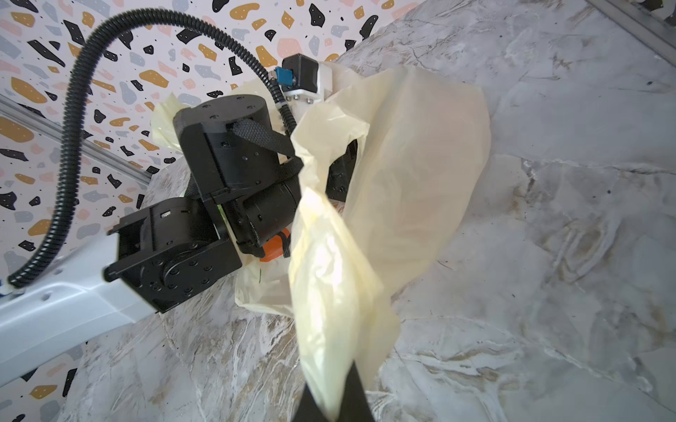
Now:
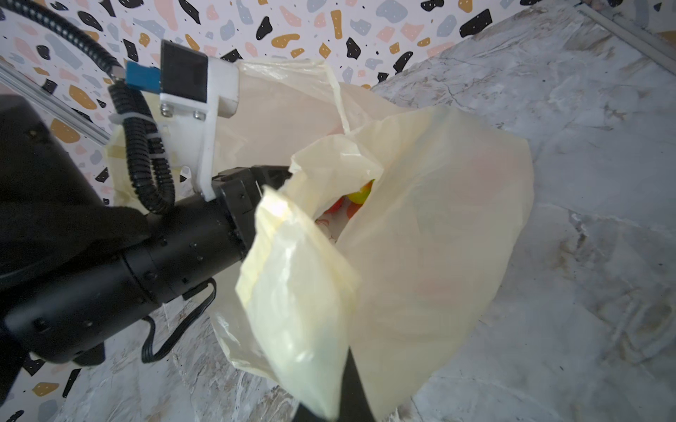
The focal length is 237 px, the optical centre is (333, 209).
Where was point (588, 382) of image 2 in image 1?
[534, 303]
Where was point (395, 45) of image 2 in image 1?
[359, 9]
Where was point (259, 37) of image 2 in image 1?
[216, 9]
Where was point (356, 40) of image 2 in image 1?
[319, 6]
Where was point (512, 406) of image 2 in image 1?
[474, 333]
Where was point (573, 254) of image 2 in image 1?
[524, 197]
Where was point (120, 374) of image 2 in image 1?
[119, 365]
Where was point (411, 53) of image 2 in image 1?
[376, 16]
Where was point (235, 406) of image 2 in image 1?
[233, 375]
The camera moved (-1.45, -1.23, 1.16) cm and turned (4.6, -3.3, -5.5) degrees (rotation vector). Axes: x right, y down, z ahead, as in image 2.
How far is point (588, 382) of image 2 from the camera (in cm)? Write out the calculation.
Same point in image 1: (534, 303)
Lens distortion: small, but non-square pixels can throw off triangulation
Depth ≈ 18.5 cm
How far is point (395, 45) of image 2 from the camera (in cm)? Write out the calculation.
Same point in image 1: (359, 9)
Lens distortion: small, but non-square pixels can throw off triangulation
Depth ≈ 51.5 cm
